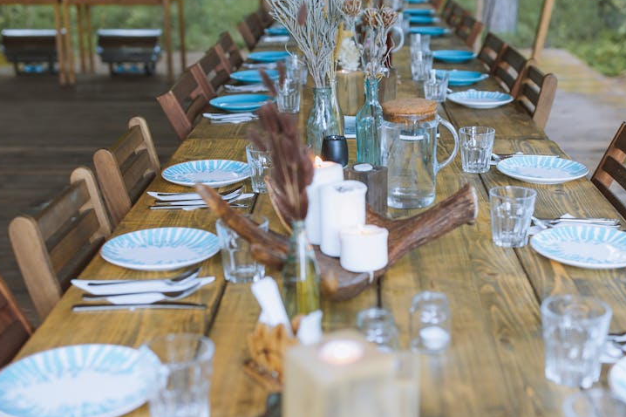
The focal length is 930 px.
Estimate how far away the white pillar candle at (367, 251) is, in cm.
177.4
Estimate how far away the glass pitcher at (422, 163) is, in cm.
230.5
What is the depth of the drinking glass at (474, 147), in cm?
263.3
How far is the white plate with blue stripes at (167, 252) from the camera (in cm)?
201.8
